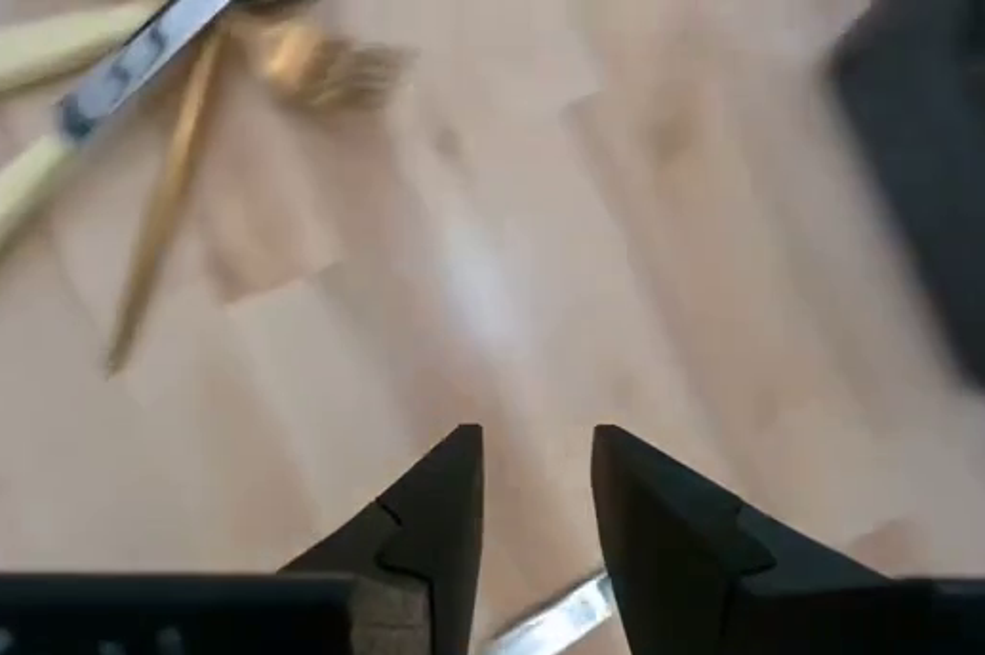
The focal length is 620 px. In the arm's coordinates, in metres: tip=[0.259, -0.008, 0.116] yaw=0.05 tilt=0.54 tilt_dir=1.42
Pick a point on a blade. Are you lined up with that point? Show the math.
Blade: pixel (120, 75)
Where the gripper would land: (471, 448)
Offset right in the picture ≈ -0.127 m
Offset up in the picture ≈ 0.128 m
Picture right, in the arm's axes = (cos(yaw), sin(yaw)) = (cos(0.05), sin(0.05)) = (0.999, 0.050)
Picture up, in the arm's axes = (-sin(yaw), cos(yaw)) = (-0.050, 0.999)
Move = offset right × picture right + offset up × picture up = -0.127 × (0.999, 0.050) + 0.128 × (-0.050, 0.999) = (-0.133, 0.122) m
Goal = tip + move = (0.259, -0.008) + (-0.133, 0.122) = (0.126, 0.114) m
Length of the move = √((-0.133)² + 0.122²) = 0.180 m
Lined up (within 0.02 m)? 0.180 ≥ 0.02, so no
